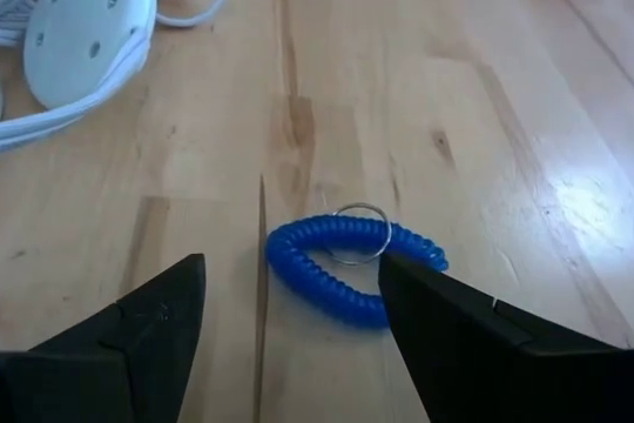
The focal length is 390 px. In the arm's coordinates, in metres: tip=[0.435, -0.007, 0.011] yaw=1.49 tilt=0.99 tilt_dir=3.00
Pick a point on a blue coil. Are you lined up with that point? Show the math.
Blue coil: pixel (321, 233)
Where the gripper would land, going straight down: (294, 303)
Offset right in the picture ~ 0.009 m
Offset up in the picture ~ 0.023 m
Picture right, in the arm's axes = (cos(yaw), sin(yaw)) = (cos(1.49), sin(1.49)) = (0.081, 0.997)
Picture up, in the arm's axes = (-sin(yaw), cos(yaw)) = (-0.997, 0.081)
Move = offset right * picture right + offset up * picture up = 0.009 * (0.081, 0.997) + 0.023 * (-0.997, 0.081) = (-0.022, 0.011) m
Target = tip + move = (0.435, -0.007) + (-0.022, 0.011) = (0.413, 0.004) m
Length of the move = sqrt((-0.022)**2 + 0.011**2) = 0.025 m
Lined up (within 0.02 m)? 0.025 >= 0.02, so no
